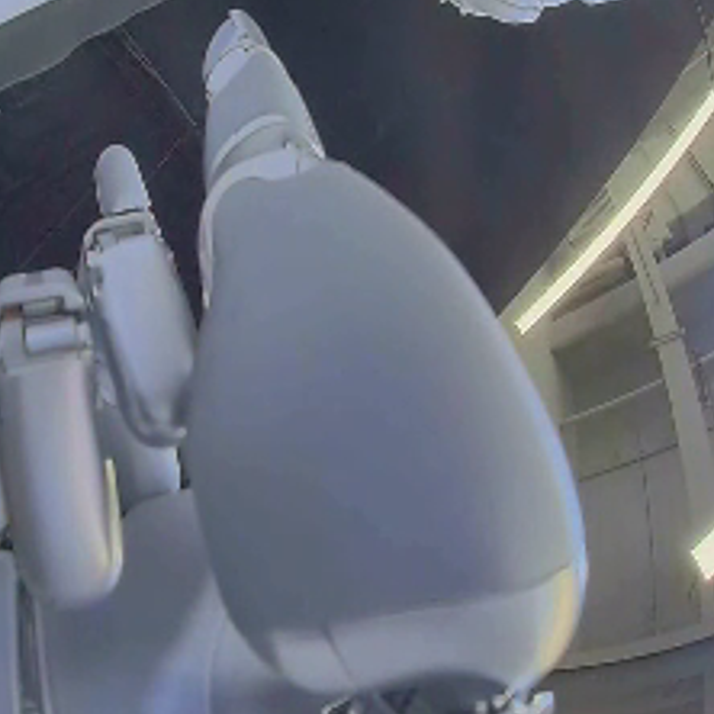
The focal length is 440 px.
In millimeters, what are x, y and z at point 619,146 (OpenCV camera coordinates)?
(811, -445, 1136)

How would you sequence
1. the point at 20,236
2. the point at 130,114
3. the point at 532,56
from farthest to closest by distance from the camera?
the point at 532,56
the point at 130,114
the point at 20,236

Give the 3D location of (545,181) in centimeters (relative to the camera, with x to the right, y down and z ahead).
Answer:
(54.4, -36.3, 114.1)

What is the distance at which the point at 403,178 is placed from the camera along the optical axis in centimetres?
107.7

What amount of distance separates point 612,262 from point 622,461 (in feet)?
3.115

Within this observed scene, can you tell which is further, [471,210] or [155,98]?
[471,210]

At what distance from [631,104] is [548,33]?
35.5 centimetres

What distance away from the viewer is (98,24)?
0.954ft

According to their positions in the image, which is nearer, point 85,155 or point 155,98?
point 85,155

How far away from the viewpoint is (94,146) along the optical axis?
2.400 ft

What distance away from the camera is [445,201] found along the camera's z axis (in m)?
1.120

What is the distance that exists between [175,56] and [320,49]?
14.01 inches

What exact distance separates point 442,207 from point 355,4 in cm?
47.6

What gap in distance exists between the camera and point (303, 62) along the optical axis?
908mm

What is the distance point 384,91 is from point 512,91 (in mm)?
351

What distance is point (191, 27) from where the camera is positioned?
827 millimetres

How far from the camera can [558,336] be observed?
2.530 m

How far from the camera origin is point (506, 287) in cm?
126.9

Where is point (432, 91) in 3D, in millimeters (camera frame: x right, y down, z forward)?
(206, -510, 985)

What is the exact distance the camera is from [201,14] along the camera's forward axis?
32.17 inches

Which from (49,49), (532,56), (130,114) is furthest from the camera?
(532,56)

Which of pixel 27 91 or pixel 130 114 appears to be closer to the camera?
pixel 27 91

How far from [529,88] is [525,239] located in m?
0.342
